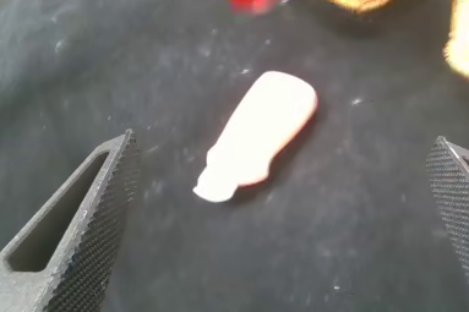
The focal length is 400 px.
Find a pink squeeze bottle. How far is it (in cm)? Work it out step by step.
Location: (278, 103)
Opposite edges: (209, 200), (297, 78)
Apparent span = √((297 − 209)² + (200 − 78)²) = 150 px
Actual span ≈ 11.9 cm
Distance from the camera = focal length × actual span / apparent span = 400 × 11.9 / 150 = 31.7 cm
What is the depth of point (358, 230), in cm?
26.8
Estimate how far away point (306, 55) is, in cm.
36.3
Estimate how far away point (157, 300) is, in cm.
29.5
